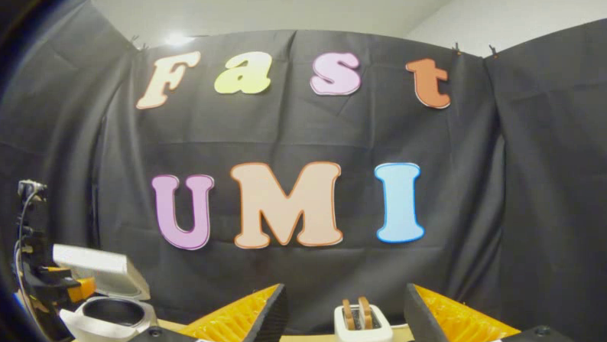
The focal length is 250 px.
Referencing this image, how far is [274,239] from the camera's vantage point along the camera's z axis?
79.0 cm

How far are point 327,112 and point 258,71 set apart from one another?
34.9 cm

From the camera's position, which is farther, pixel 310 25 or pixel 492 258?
pixel 310 25

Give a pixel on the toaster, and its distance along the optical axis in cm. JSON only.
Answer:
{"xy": [363, 340], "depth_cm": 39.1}

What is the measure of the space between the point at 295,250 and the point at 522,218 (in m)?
0.88

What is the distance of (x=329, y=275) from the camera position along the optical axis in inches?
30.02

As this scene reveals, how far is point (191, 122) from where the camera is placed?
0.87 metres

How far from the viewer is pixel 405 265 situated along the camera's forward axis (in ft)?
2.40

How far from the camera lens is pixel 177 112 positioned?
0.88m

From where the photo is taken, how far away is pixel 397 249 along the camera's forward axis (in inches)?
30.14

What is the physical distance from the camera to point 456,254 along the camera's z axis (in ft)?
2.40

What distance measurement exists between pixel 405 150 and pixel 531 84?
2.387 ft

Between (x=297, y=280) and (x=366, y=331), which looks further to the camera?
(x=297, y=280)

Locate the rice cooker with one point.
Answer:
(105, 326)

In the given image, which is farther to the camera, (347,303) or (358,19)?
(358,19)

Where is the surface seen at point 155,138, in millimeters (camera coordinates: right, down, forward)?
(-608, -156, 859)

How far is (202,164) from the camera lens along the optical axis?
835mm

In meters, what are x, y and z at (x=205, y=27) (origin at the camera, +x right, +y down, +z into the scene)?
(-1.248, -1.880, 2.232)

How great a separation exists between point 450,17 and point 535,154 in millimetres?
2084
